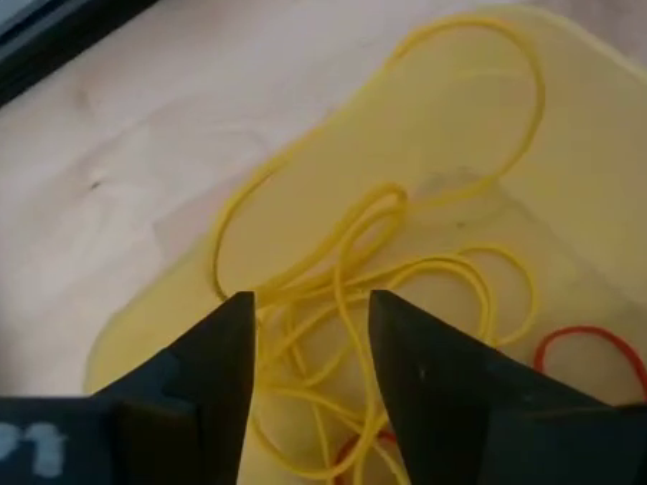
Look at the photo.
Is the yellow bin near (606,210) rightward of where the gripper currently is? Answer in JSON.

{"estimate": true}

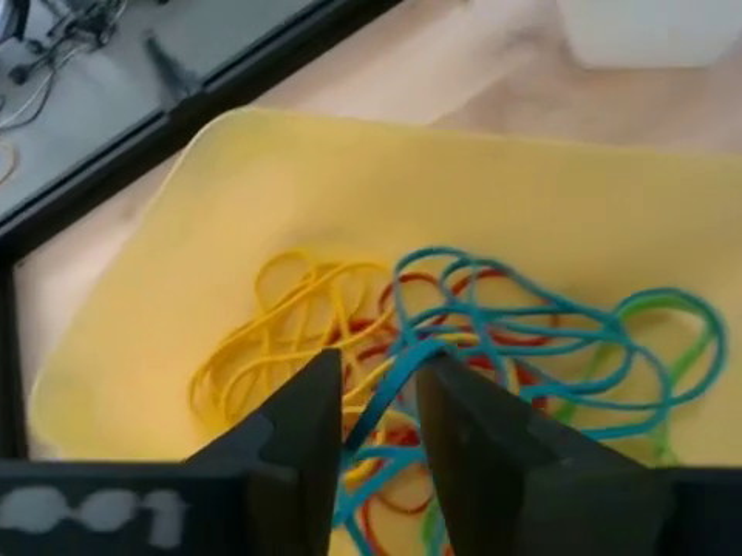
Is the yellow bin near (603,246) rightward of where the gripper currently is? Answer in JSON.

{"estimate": true}

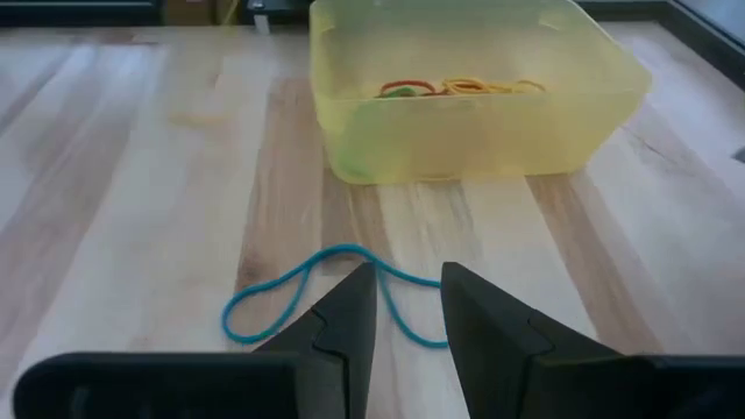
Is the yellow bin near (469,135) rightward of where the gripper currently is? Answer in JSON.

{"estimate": true}

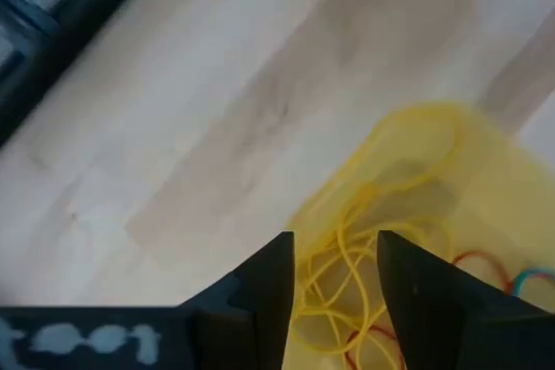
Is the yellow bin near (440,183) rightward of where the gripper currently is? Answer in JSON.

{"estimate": true}

